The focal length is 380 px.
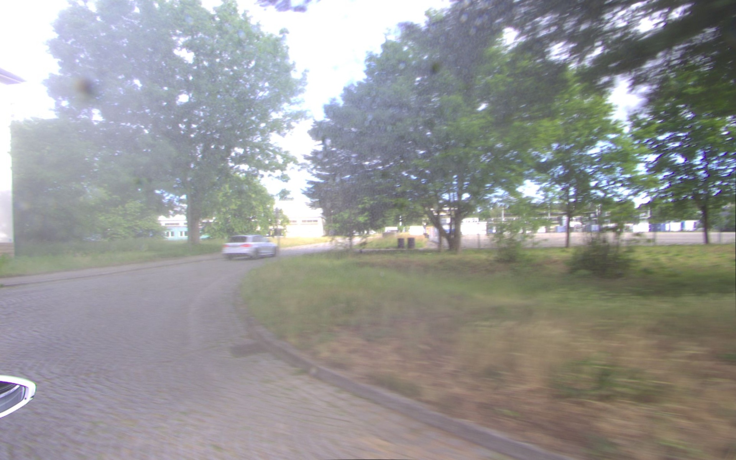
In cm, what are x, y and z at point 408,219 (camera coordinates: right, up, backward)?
(276, 114, -2613)

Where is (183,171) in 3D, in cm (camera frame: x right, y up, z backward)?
(-1295, 444, -2631)

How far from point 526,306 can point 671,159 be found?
786 inches

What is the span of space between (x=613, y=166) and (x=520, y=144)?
58.3 feet

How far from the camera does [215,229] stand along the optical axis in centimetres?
5401

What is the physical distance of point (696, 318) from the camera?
4.24 metres

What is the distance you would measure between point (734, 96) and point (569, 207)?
780 inches

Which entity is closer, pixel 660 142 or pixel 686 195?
pixel 686 195

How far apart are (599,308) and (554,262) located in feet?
22.3

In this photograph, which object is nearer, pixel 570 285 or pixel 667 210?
pixel 570 285

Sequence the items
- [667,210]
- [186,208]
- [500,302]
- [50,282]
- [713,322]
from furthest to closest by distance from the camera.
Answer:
1. [186,208]
2. [667,210]
3. [50,282]
4. [500,302]
5. [713,322]

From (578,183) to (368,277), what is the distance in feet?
50.2

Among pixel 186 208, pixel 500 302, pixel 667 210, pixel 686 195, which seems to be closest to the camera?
pixel 500 302

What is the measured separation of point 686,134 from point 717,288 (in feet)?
65.1

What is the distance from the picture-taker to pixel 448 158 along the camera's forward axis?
53.0 feet

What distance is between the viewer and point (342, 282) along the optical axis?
30.4ft

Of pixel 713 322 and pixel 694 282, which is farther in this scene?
pixel 694 282

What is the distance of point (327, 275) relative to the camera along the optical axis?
10.6 metres

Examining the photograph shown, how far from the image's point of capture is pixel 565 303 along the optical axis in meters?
5.71

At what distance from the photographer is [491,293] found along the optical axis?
777cm

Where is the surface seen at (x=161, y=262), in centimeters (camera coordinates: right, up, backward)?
(-1116, -130, -2028)

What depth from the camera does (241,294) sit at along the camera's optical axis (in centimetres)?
898

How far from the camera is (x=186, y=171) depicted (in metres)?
27.5
